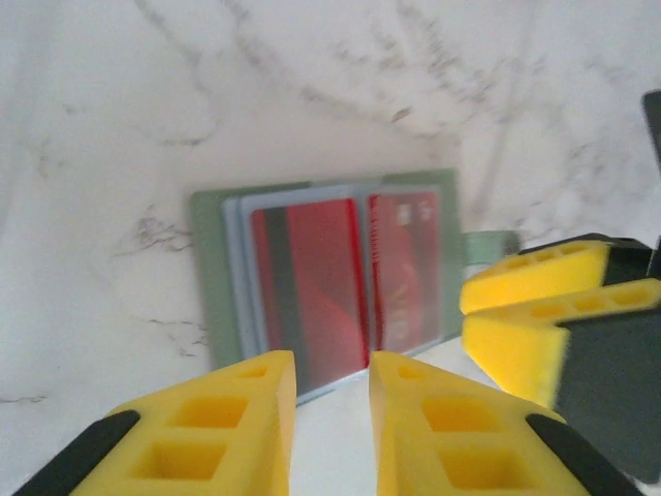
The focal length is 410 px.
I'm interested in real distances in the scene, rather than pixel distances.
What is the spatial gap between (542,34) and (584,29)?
0.215 feet

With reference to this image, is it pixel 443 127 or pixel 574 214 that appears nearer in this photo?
pixel 443 127

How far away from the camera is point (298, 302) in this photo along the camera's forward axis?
180 mm

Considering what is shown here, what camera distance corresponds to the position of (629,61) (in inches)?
14.99

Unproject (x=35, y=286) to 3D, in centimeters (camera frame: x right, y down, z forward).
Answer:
(-10.0, 1.4, 13.6)

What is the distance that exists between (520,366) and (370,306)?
8.4 cm

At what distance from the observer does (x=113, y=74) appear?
146 millimetres

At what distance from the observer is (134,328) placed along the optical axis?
0.154 meters

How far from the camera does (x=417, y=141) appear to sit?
0.760ft

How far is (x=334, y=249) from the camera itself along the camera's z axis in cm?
18.9

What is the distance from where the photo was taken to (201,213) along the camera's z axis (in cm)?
16.5

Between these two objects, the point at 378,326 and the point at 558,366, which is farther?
the point at 378,326

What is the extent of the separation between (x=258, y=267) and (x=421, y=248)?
9.8 centimetres

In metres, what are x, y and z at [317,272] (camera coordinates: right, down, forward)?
(-0.005, 0.012, 0.185)

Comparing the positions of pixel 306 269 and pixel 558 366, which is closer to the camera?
pixel 558 366

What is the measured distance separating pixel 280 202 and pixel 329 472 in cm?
14.1

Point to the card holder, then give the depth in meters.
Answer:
(214, 271), 0.169 meters

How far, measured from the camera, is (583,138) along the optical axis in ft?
1.110
